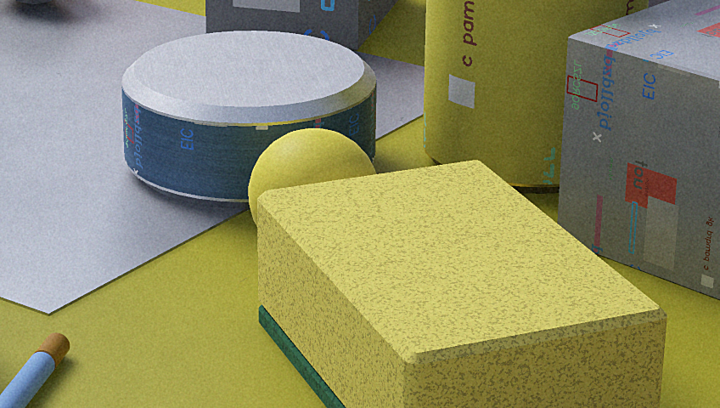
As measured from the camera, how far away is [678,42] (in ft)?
1.87

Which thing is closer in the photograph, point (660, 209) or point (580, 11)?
point (660, 209)

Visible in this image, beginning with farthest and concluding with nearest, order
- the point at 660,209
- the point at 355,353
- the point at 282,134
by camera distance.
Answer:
the point at 282,134 > the point at 660,209 > the point at 355,353

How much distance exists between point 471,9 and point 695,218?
107 millimetres

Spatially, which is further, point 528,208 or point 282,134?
point 282,134

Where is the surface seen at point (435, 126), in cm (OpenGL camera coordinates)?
(2.6, 2.6, -64.6)

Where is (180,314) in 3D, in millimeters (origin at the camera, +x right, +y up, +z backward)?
(-52, -32, -553)

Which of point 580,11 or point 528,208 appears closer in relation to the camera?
point 528,208

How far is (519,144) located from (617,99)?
6.3cm

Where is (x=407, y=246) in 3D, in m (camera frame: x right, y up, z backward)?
(0.012, -0.011, -0.499)

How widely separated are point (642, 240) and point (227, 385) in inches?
5.57

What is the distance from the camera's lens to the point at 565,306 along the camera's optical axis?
18.42 inches

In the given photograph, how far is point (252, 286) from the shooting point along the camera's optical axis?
0.57m

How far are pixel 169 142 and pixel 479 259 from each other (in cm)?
15.7

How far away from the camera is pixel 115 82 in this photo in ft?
2.40

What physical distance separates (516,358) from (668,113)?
13.2 cm

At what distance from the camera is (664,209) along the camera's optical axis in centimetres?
56.9

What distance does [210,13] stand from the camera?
30.59 inches

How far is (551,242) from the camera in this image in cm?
50.2

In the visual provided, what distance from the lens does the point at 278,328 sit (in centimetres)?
53.2

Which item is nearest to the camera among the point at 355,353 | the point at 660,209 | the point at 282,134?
the point at 355,353

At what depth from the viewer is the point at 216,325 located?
546mm

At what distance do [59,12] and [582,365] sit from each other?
0.41 meters
